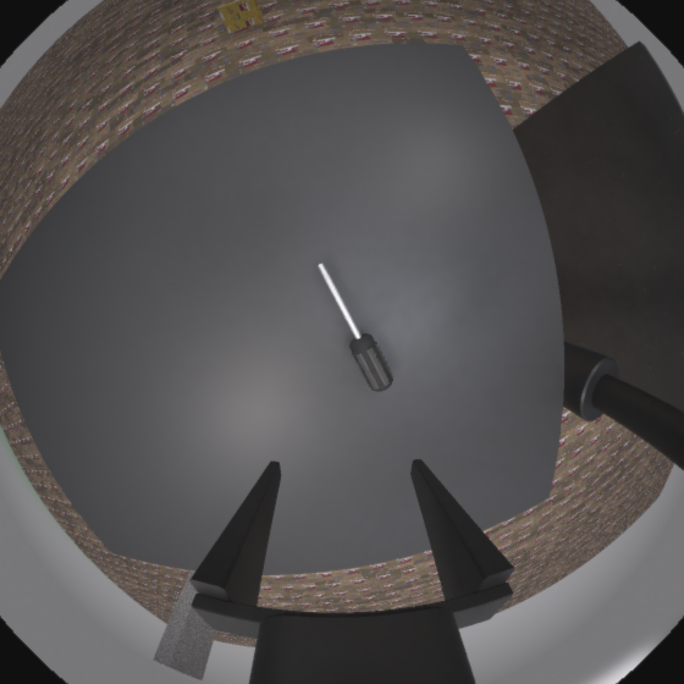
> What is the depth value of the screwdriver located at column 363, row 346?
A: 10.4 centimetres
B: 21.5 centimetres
B
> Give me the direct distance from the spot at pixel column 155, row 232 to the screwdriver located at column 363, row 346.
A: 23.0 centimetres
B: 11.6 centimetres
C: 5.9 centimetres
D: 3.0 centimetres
A
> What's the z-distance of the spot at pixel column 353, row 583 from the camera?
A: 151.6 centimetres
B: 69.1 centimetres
A
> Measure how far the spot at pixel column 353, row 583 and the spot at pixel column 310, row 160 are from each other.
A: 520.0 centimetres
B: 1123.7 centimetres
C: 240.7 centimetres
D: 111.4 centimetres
C
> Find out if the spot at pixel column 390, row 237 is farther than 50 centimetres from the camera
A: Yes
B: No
B
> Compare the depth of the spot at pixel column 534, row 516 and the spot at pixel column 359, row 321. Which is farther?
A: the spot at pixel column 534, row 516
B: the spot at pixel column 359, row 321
A
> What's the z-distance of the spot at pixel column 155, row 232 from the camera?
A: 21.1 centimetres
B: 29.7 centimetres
A
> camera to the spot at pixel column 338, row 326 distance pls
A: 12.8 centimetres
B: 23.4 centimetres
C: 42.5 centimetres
B
